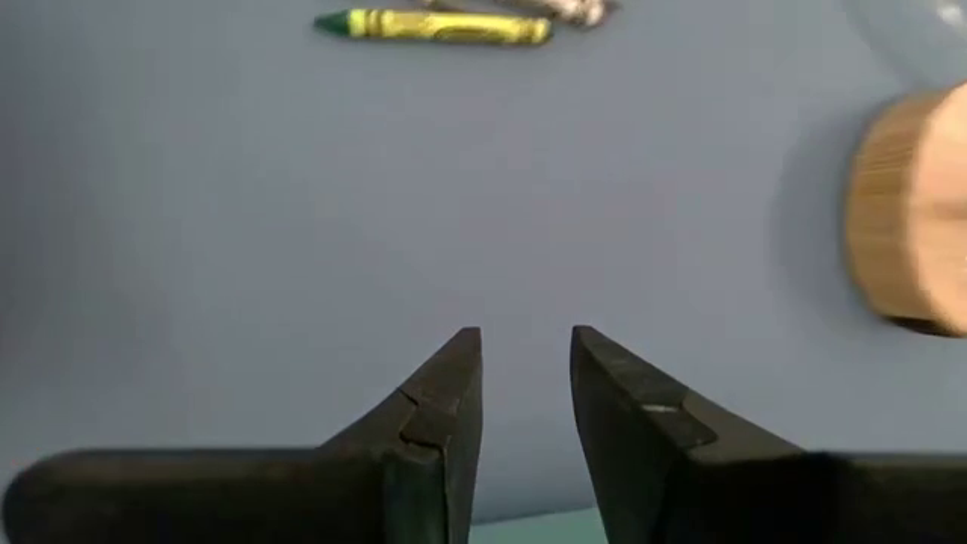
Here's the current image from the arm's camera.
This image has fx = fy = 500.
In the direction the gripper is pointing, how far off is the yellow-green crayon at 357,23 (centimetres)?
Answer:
10
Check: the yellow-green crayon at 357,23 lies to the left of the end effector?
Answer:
Yes
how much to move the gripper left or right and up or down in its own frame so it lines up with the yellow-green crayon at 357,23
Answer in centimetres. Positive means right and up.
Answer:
(-6, 8)
